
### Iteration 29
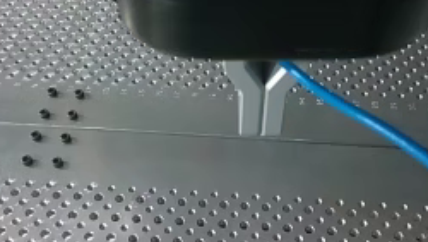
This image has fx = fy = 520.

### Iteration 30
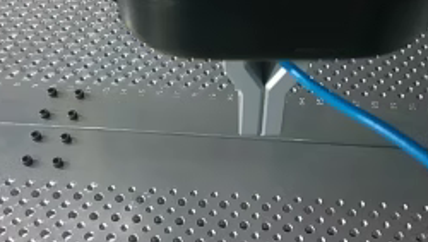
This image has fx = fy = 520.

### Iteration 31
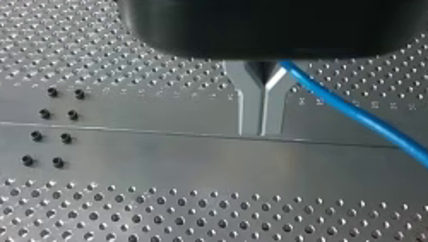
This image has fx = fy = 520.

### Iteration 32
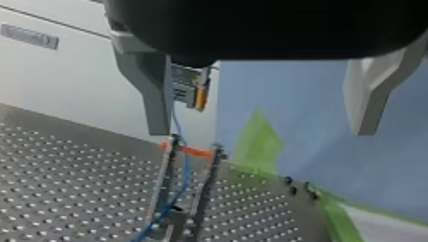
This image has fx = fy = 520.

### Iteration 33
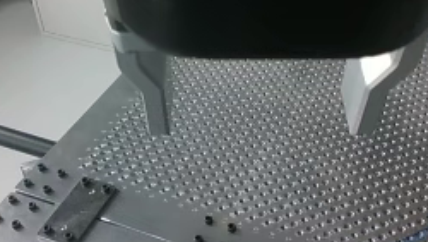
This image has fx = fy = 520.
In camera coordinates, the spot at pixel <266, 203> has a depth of 25.8 inches.
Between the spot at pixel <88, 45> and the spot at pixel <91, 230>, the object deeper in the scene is the spot at pixel <88, 45>.
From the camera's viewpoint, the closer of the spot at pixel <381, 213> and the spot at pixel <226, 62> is the spot at pixel <381, 213>.
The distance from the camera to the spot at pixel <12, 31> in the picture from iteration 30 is 25.2 inches.
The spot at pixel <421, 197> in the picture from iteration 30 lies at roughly 19.7 inches from the camera.
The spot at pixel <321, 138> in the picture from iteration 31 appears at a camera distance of 21.4 inches.
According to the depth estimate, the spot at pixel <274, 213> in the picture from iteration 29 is 19.2 inches from the camera.
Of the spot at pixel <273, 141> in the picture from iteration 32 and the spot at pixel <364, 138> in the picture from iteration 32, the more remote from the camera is the spot at pixel <364, 138> in the picture from iteration 32.
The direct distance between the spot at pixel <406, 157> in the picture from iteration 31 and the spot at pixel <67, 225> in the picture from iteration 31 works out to 13.3 inches.
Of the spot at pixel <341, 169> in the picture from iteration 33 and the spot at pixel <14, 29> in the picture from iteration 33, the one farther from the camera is the spot at pixel <14, 29> in the picture from iteration 33.
